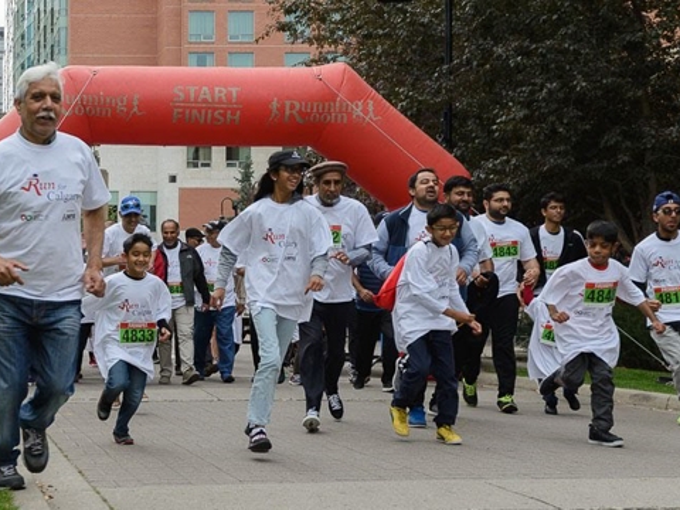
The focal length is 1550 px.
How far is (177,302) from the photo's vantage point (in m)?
17.0

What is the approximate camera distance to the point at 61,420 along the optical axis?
38.9ft

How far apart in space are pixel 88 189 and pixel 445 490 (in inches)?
91.4

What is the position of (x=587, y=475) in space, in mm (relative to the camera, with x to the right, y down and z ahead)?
(1373, 1224, 8620)

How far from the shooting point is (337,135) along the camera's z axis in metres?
17.6

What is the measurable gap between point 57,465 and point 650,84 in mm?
16946

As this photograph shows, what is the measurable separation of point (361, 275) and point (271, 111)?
155 inches

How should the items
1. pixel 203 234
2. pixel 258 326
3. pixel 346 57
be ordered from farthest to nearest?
pixel 346 57, pixel 203 234, pixel 258 326

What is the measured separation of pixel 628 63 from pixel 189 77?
9059 millimetres

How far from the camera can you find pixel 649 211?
83.6ft

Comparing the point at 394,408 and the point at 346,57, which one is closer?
the point at 394,408

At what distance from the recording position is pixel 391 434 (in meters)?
10.9

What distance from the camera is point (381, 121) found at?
57.4 ft

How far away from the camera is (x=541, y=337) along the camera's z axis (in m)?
13.1

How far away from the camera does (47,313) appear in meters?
7.32

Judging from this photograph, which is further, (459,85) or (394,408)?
(459,85)

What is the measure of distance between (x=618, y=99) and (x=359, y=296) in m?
11.9

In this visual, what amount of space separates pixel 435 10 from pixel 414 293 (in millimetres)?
17428

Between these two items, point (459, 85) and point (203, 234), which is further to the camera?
point (459, 85)

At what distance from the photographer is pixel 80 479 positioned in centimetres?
796

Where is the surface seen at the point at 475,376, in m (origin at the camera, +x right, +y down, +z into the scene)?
(1.17, 1.05, 13.39)

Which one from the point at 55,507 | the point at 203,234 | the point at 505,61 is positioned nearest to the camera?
the point at 55,507

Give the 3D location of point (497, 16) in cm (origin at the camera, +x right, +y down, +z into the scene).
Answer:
(249, -376, 2442)
